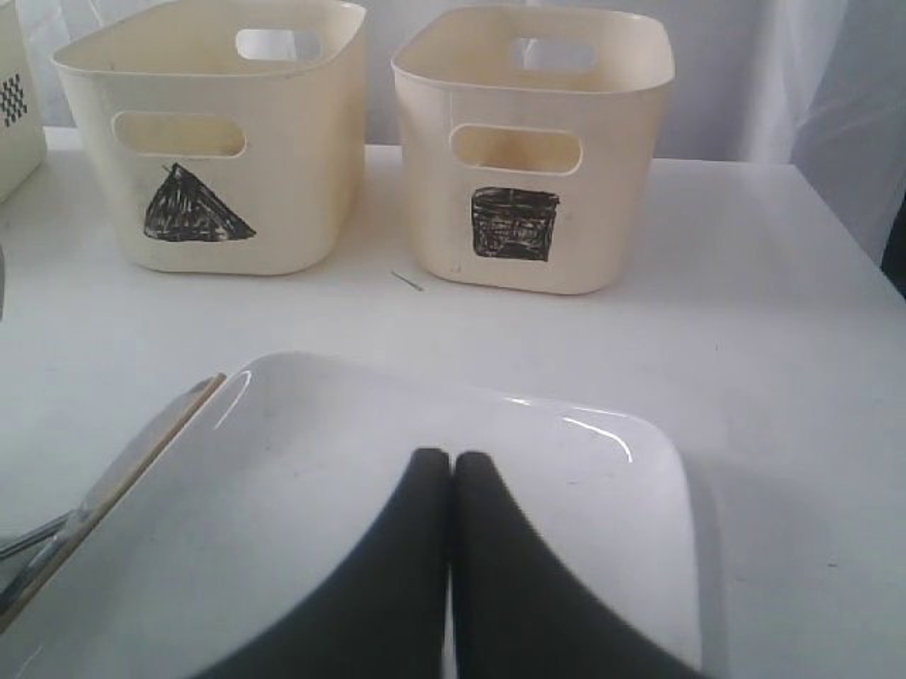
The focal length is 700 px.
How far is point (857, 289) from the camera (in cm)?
53.7
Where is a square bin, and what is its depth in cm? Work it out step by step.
Position in the image: (504, 183)
Opposite edges: (402, 145), (651, 154)
Size in pixels = sqrt((651 - 402)^2 + (154 - 145)^2) = 249 px
Real size ≈ 16.9 cm
Distance = focal length * real size / size in pixels = 700 * 16.9 / 249 = 47.5 cm
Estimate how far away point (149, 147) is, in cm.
51.2
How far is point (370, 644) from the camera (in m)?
0.063
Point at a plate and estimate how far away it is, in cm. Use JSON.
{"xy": [275, 480], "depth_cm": 37.2}
